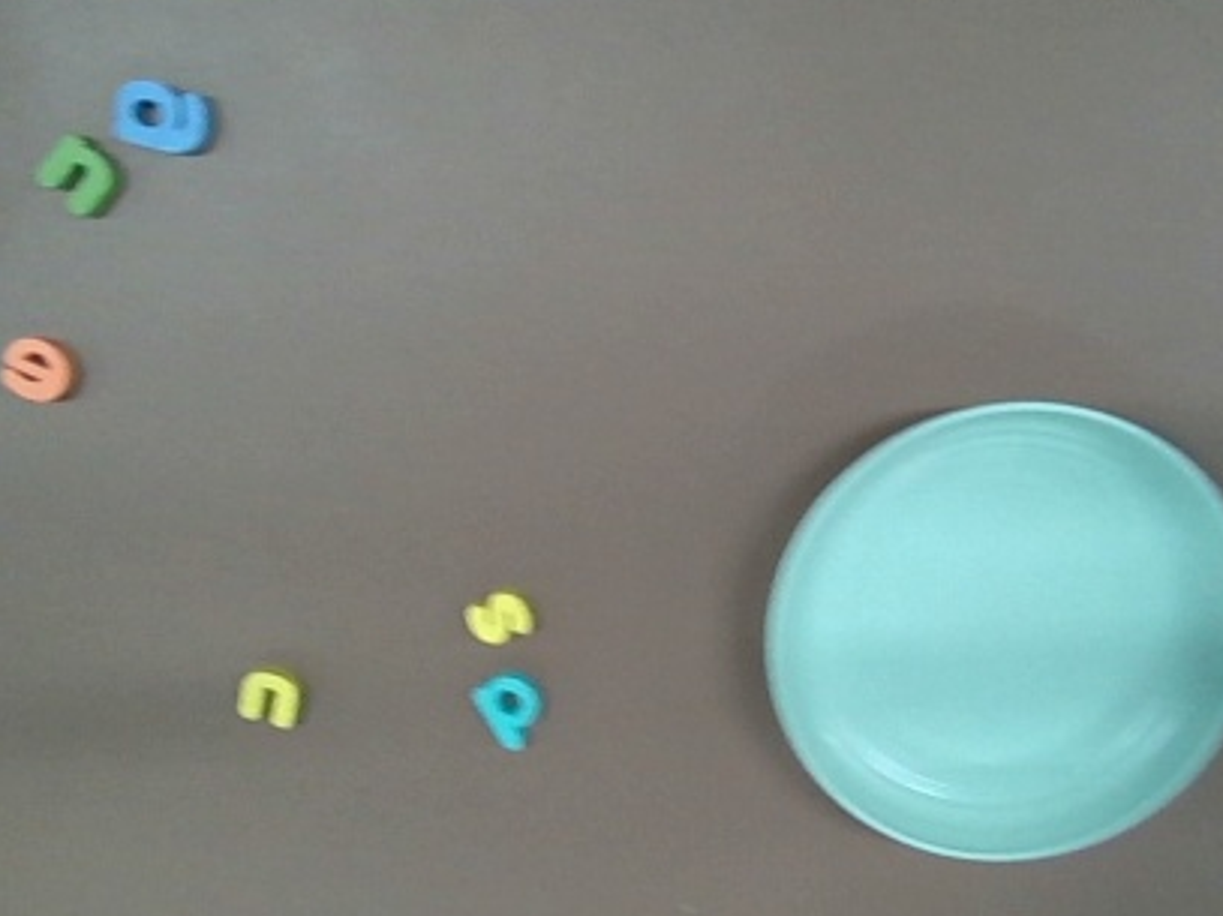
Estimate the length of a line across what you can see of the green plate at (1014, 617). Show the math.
Actual span ≈ 19.6 cm
Edges: (1014, 403), (1014, 857)
Apparent span = 857 - 403 = 454 px
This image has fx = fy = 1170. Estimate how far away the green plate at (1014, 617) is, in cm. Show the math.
Distance = focal length · actual span / apparent span = 1170 · 19.6 / 454 = 50.5 cm
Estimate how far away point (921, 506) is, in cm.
48.0
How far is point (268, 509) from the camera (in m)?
0.491
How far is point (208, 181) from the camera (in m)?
0.453
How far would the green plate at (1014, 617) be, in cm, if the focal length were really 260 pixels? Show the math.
Distance = focal length · actual span / apparent span = 260 · 19.6 / 454 = 11.2 cm
